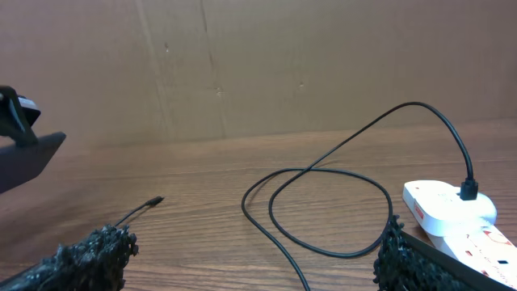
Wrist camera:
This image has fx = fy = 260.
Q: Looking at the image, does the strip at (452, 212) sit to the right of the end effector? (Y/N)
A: Y.
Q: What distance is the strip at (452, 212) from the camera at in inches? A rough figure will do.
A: Approx. 11 inches.
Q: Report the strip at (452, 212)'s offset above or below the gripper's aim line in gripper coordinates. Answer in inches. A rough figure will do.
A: Down 4 inches.
